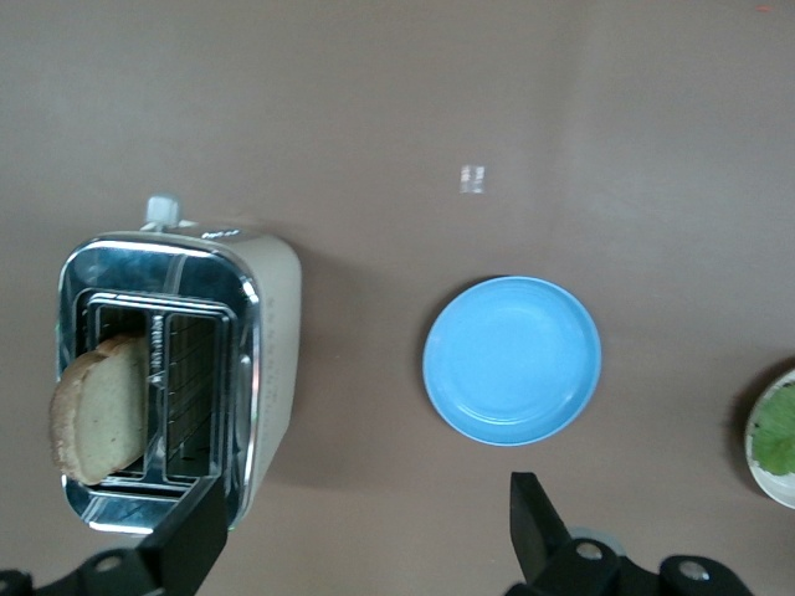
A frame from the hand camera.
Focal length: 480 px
The breadth of the blue plate at (512, 360) is about twenty centimetres.
For the blue plate at (512, 360) versus the toaster at (211, 292), closer to the camera is the toaster.
In camera coordinates, the slice at (97, 409) has a depth of thirty-four centimetres.
